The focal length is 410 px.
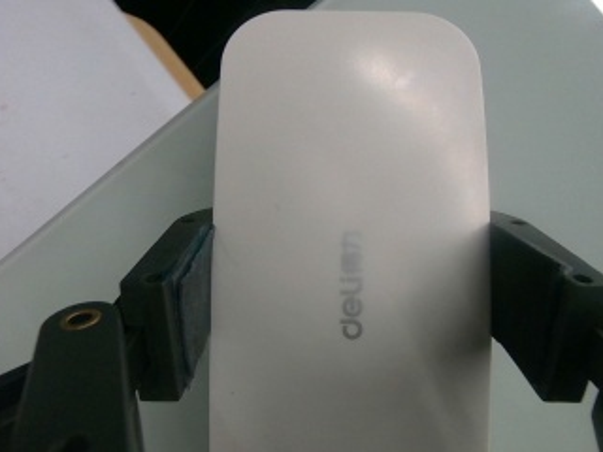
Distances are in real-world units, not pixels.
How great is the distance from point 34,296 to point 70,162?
5.72 inches

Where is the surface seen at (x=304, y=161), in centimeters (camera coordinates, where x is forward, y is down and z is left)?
(9.0, -1.4, -0.1)

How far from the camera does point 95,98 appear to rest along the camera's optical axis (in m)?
0.304

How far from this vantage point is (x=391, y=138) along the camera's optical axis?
0.090 m

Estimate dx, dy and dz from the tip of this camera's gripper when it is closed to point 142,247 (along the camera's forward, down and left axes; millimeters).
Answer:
(10, 0, 59)

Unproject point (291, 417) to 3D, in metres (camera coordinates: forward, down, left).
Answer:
(0.085, 0.040, 0.002)

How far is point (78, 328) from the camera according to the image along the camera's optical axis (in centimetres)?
6.5

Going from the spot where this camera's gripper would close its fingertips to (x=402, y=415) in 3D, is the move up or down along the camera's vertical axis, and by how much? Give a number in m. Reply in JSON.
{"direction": "down", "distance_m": 0.033}

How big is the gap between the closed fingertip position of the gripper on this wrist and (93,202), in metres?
0.076

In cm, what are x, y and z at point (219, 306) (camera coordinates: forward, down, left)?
(8.8, 1.7, 1.7)

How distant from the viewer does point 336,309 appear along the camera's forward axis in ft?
0.283

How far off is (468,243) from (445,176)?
16 millimetres

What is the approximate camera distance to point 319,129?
9.0 cm

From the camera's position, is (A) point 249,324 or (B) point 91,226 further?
(B) point 91,226

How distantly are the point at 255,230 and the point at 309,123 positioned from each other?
2.7 cm

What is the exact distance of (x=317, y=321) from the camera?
8.6 centimetres

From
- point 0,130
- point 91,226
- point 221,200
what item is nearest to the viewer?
point 221,200

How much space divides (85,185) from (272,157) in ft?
0.630

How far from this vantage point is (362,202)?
0.290 ft

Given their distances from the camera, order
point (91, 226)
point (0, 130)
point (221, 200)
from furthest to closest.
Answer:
1. point (0, 130)
2. point (91, 226)
3. point (221, 200)

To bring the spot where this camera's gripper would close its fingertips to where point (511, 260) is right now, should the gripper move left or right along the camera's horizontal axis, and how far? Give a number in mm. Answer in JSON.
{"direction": "right", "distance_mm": 30}

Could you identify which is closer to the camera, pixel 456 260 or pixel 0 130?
pixel 456 260

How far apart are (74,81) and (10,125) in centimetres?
8.5

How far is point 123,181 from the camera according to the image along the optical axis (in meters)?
0.123

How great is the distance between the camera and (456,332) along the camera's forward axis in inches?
3.39

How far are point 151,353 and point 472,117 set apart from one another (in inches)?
3.23

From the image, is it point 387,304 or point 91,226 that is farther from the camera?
point 91,226
